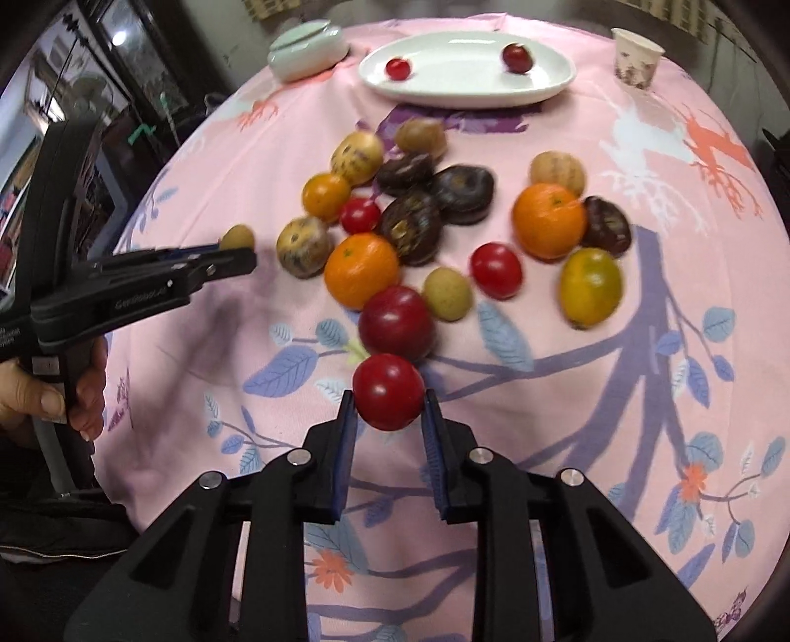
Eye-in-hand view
<question>Can I get the width of the red cherry tomato at pixel (389, 391)? No need to be exact.</question>
<answer>0.03 m</answer>
<question>Range to the red cherry tomato at pixel (389, 391)? No need to be exact.</question>
<answer>0.11 m</answer>
<question>How far does the dark red plum at pixel (396, 324) sit from the red cherry tomato at pixel (389, 391)? No need to be exact.</question>
<answer>0.04 m</answer>
